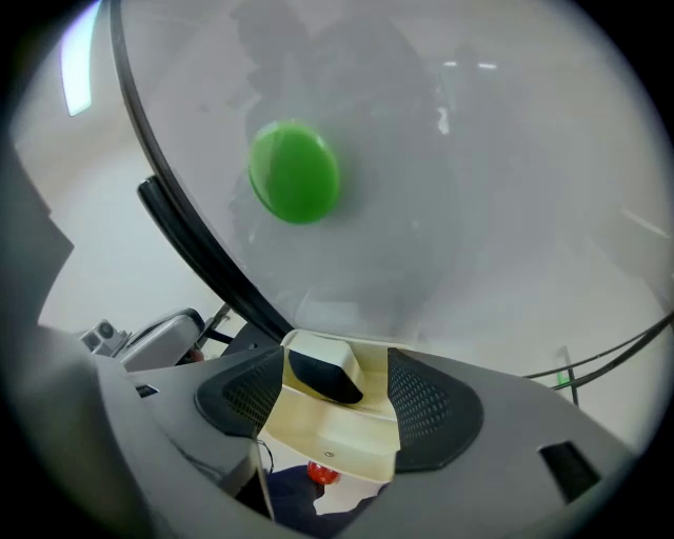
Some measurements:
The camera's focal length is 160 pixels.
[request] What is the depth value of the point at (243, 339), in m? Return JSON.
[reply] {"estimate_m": 0.832}
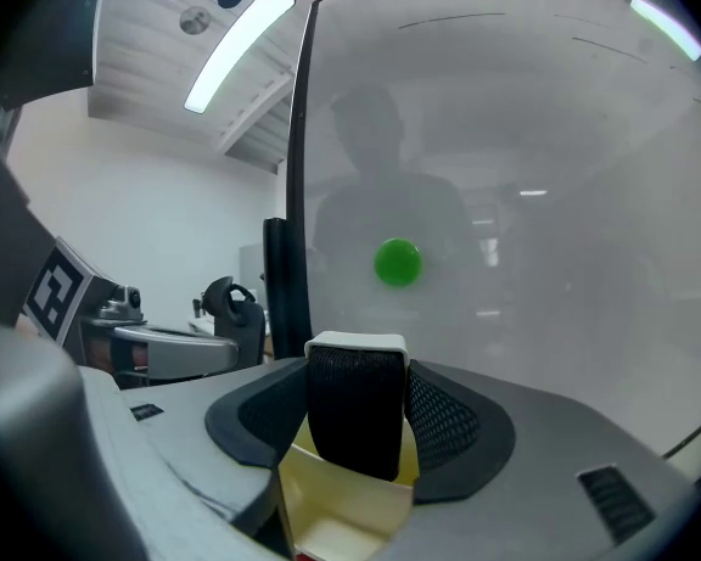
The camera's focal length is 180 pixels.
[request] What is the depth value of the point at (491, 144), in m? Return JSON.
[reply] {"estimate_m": 0.083}
